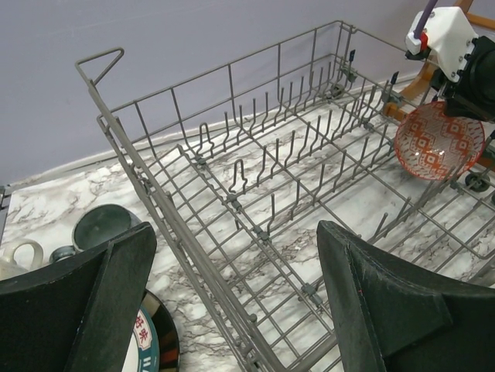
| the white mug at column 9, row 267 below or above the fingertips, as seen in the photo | below |
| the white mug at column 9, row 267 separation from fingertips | 40 centimeters |
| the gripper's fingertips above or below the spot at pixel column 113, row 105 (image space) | below |
